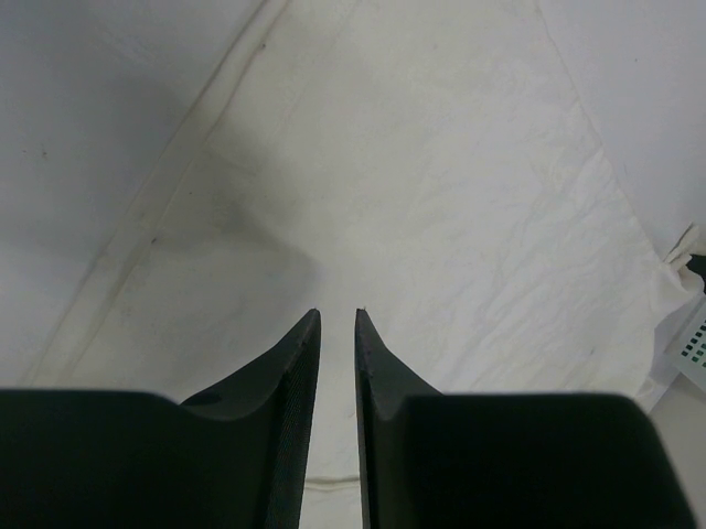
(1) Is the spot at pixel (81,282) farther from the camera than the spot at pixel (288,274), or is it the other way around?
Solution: the spot at pixel (288,274)
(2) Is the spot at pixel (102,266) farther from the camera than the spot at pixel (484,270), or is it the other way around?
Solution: the spot at pixel (484,270)
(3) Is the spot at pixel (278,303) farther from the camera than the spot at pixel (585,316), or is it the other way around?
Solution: the spot at pixel (585,316)
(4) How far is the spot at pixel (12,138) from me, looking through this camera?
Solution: ~0.107 m
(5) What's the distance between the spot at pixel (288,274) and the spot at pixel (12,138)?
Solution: ~0.095 m
